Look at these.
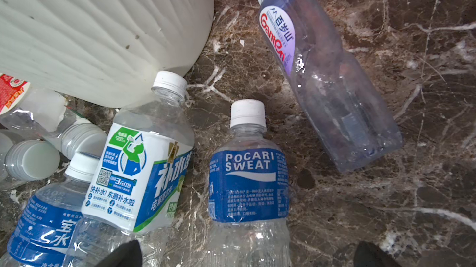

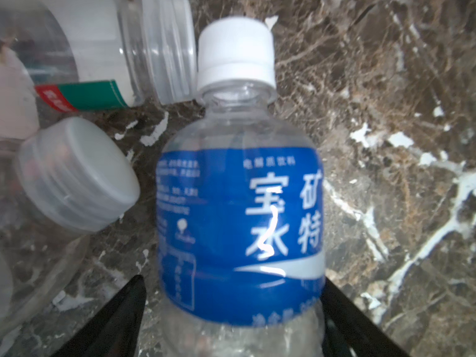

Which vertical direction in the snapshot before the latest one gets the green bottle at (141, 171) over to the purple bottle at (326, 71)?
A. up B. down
A

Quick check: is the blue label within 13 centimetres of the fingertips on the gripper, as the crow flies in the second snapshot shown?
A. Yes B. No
A

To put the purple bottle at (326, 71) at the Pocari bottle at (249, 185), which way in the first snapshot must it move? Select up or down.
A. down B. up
A

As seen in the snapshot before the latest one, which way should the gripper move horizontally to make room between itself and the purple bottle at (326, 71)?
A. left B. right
A

